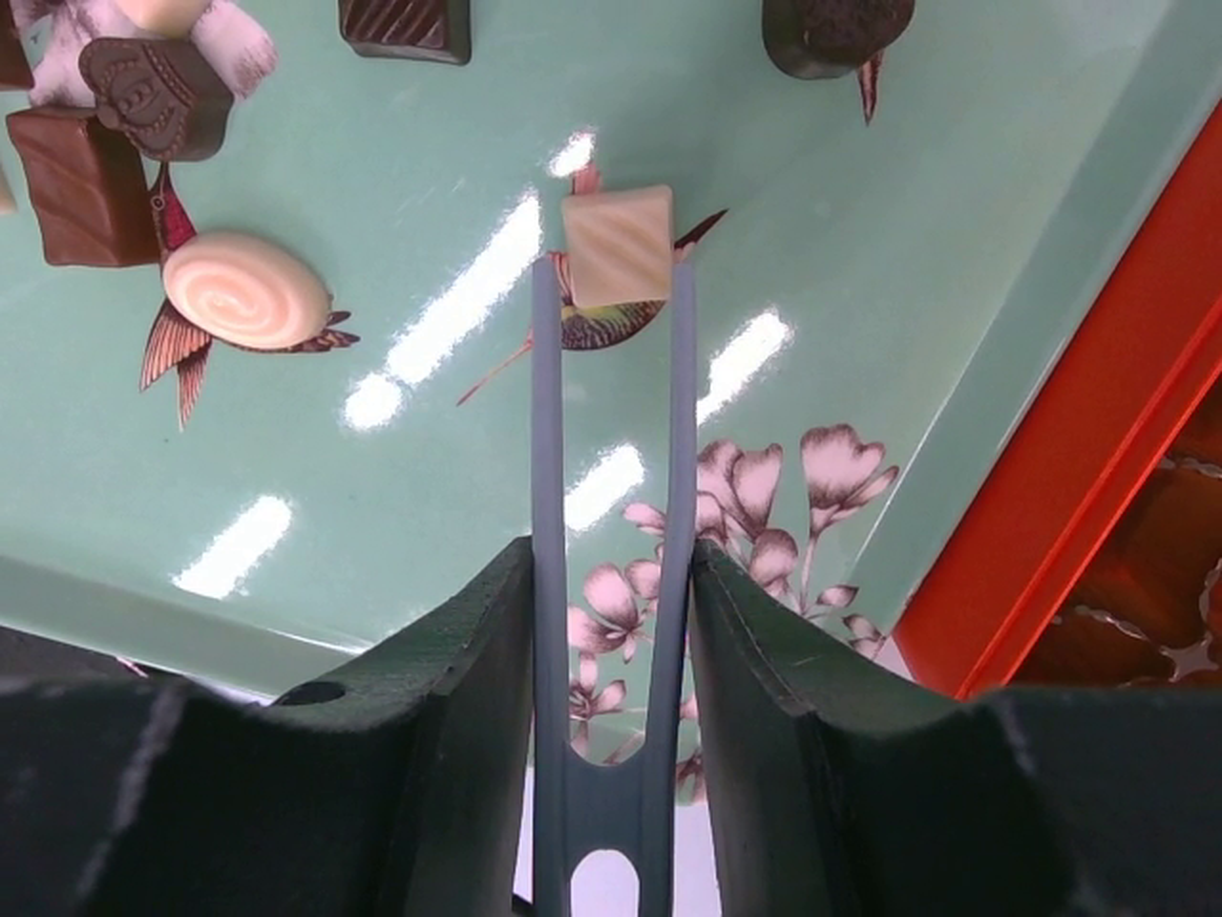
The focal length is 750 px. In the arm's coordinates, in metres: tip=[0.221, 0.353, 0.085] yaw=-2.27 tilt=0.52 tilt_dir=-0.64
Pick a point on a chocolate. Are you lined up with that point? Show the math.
Chocolate: at (83, 167)
Spot straight below the gripper: (624, 441)
Offset right in the picture ≈ -0.120 m
Offset up in the picture ≈ 0.073 m
Picture right, in the arm's axes = (cos(yaw), sin(yaw)) = (cos(-2.27), sin(-2.27)) = (-0.644, -0.765)
Picture up, in the arm's axes = (-sin(yaw), cos(yaw)) = (0.765, -0.644)
Move = offset right * picture right + offset up * picture up = -0.120 * (-0.644, -0.765) + 0.073 * (0.765, -0.644) = (0.133, 0.045) m
Goal = tip + move = (0.221, 0.353) + (0.133, 0.045) = (0.354, 0.398) m
Length of the move = sqrt(0.133^2 + 0.045^2) = 0.140 m
Lined up (within 0.02 m)? 0.140 >= 0.02, so no
